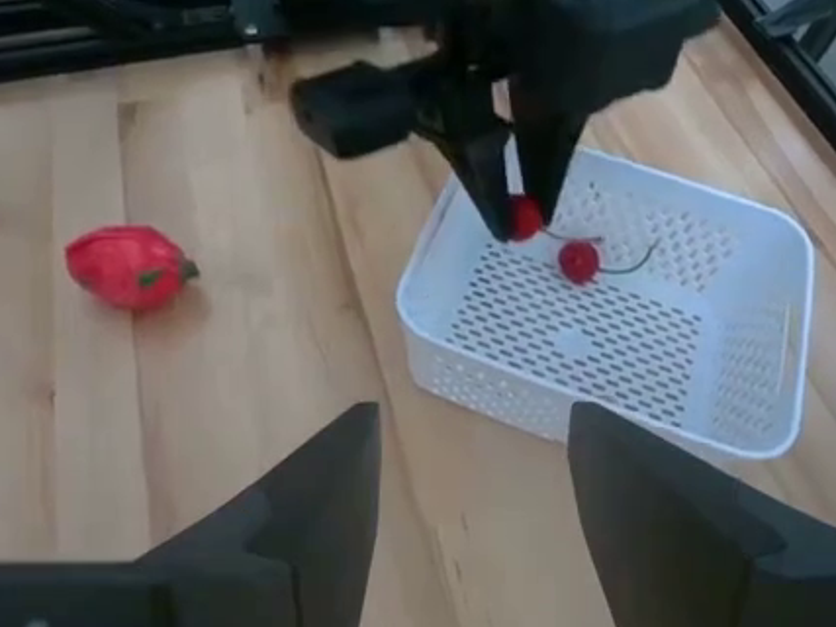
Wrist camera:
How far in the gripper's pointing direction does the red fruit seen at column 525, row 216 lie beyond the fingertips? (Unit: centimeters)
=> 21.0 cm
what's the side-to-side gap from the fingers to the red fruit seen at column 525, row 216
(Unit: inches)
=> 1.5 in right
